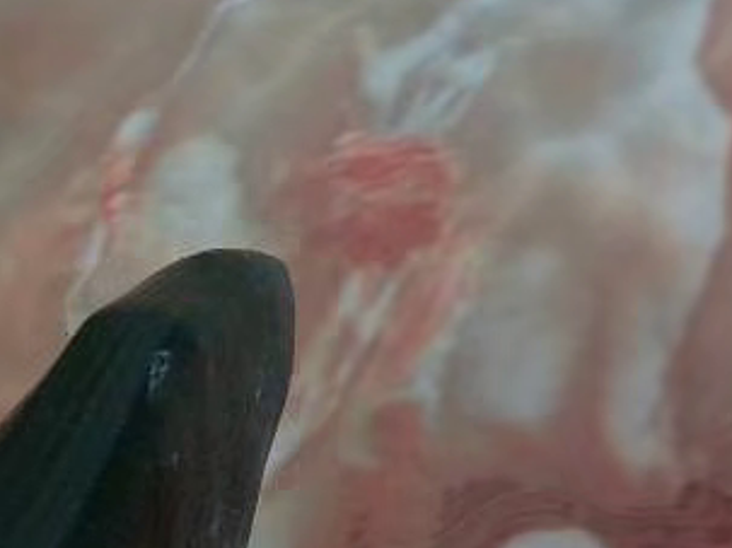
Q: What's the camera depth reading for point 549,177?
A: 23.1 centimetres
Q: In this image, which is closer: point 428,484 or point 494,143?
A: point 428,484
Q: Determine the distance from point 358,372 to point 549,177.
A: 6.4 centimetres
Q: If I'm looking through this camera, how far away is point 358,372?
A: 22.5 centimetres
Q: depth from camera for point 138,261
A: 26.5 centimetres
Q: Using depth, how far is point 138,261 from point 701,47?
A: 15.4 centimetres
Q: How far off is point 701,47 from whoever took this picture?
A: 23.3 centimetres
